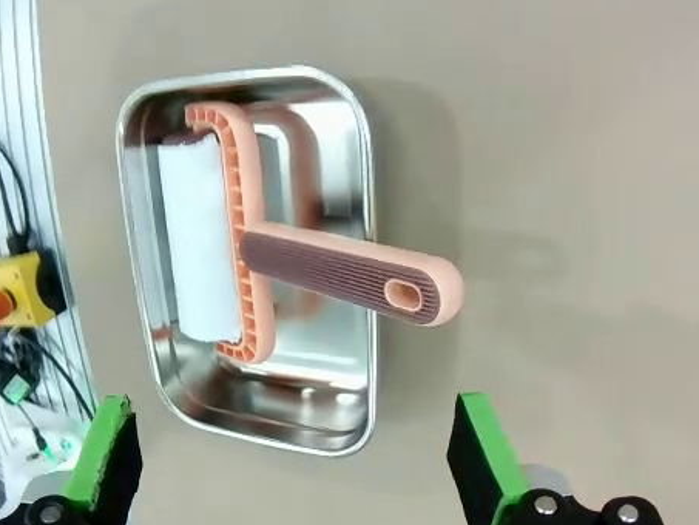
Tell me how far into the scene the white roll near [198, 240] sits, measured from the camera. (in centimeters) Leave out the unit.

27.1

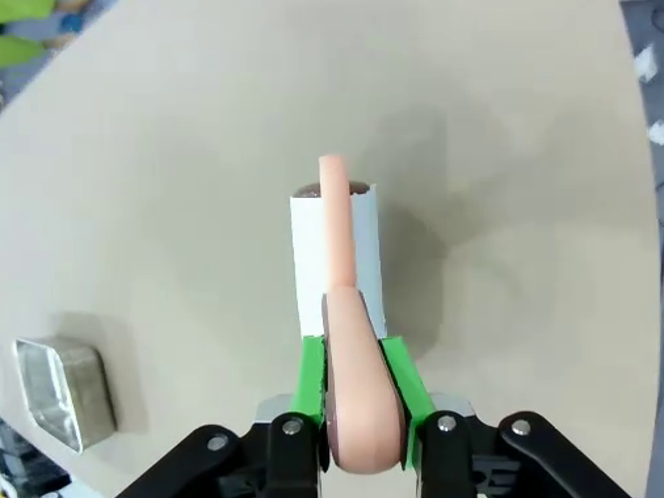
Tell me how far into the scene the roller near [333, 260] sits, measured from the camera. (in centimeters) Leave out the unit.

17.8

